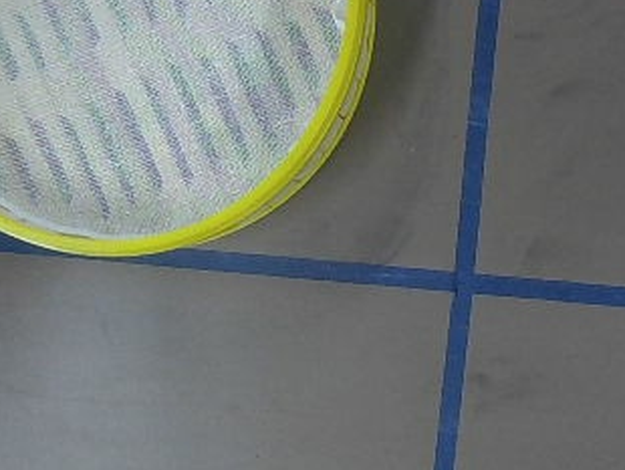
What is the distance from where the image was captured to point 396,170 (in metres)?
0.451

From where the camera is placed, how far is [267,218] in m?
0.458

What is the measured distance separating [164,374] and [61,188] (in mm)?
103

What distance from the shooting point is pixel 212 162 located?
0.433 m

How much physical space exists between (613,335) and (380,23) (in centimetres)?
18.9

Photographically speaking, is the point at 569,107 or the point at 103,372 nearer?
the point at 569,107

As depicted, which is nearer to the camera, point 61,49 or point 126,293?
point 61,49

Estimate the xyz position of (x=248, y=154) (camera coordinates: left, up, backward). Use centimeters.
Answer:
(2.8, 3.6, -43.1)

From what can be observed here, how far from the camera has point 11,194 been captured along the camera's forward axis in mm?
438

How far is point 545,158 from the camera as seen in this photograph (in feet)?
1.456

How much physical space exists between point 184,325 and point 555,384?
185 mm

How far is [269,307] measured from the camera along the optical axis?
46.1 centimetres

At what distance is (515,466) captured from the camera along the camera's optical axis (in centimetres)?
45.2

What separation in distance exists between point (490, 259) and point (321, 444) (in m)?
0.125

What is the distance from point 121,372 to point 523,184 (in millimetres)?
218

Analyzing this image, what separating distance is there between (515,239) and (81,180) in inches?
8.07

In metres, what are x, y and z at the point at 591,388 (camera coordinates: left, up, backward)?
(-0.138, -0.075, -0.447)

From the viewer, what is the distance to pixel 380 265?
0.454 metres

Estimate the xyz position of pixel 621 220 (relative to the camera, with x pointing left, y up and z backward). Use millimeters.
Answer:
(-150, 7, -442)

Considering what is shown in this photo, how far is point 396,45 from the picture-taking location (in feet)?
1.469

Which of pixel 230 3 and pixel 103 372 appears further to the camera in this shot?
pixel 103 372
